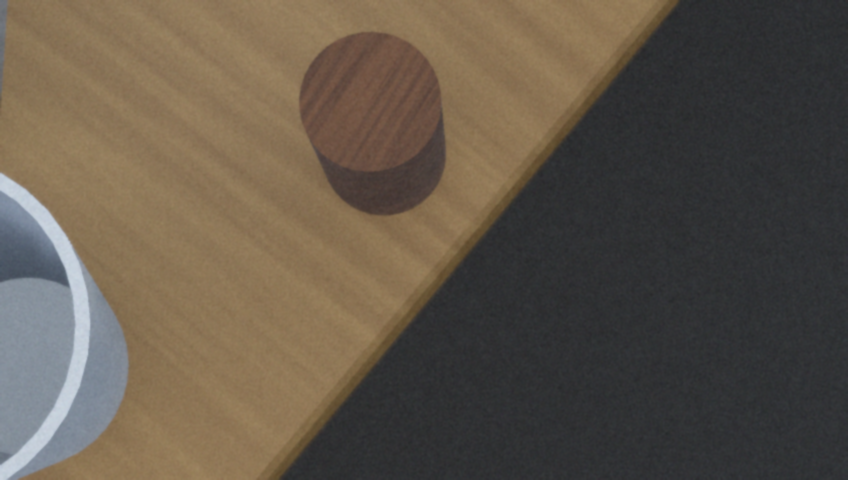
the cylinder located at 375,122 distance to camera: 449 mm.
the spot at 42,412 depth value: 506 mm.
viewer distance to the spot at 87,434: 473 mm.
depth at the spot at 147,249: 515 mm.
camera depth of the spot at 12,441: 505 mm.
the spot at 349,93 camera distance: 450 mm.
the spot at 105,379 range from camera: 453 mm.
